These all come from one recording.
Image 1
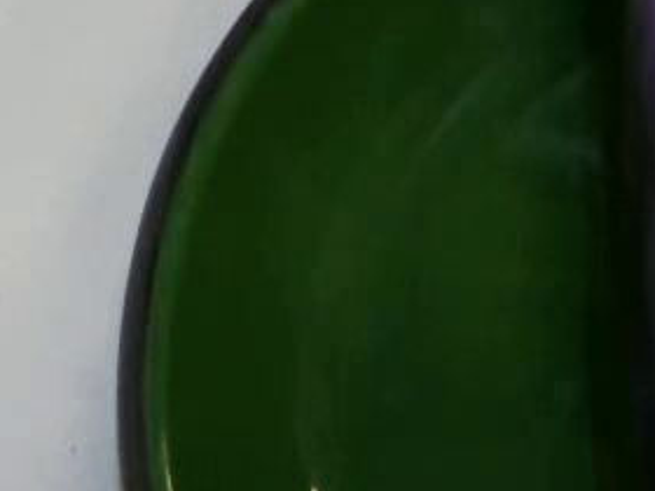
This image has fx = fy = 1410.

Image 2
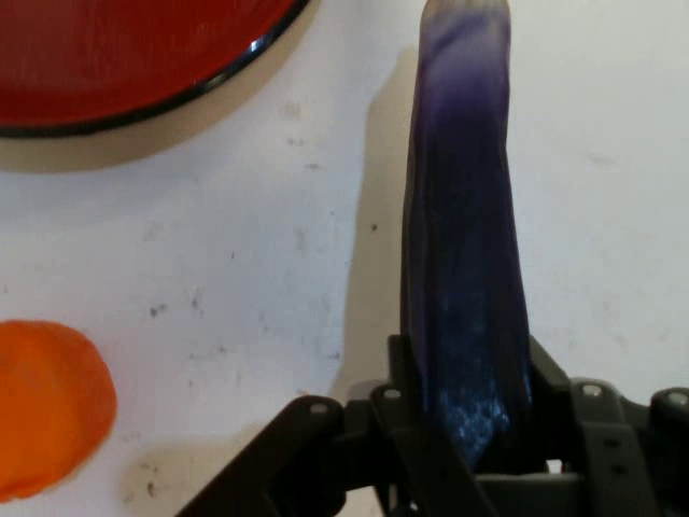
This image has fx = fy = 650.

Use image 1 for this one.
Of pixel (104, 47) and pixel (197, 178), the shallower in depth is pixel (197, 178).
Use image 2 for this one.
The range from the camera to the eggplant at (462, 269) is 16 centimeters.
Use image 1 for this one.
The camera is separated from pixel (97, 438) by 25 centimeters.
